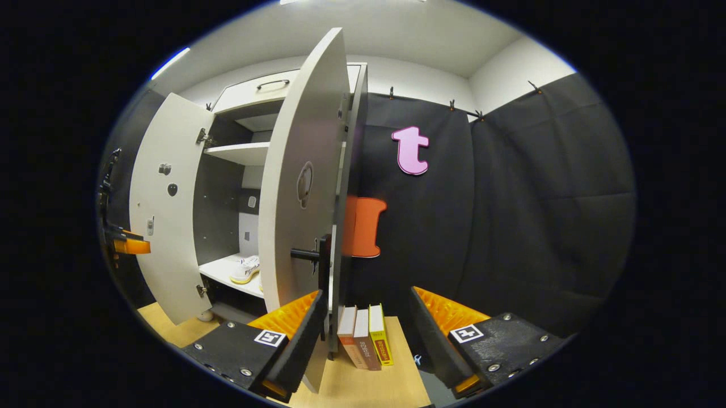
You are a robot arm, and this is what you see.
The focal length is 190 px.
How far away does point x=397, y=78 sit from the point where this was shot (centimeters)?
88.7 cm
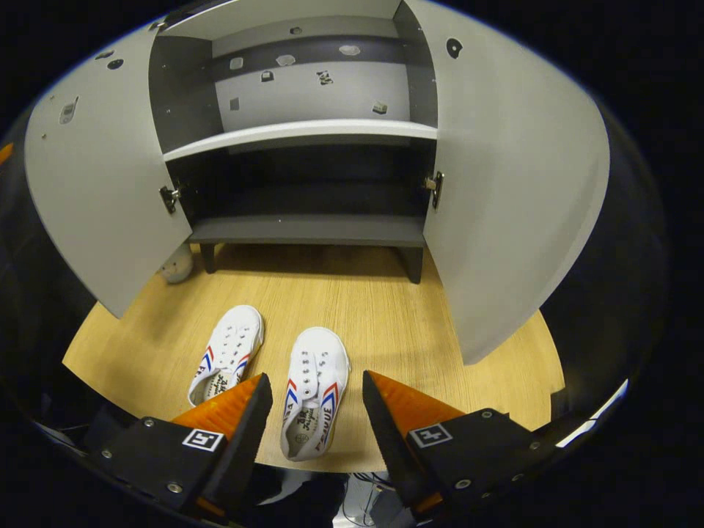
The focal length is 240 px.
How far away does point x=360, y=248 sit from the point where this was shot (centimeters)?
54.5 cm
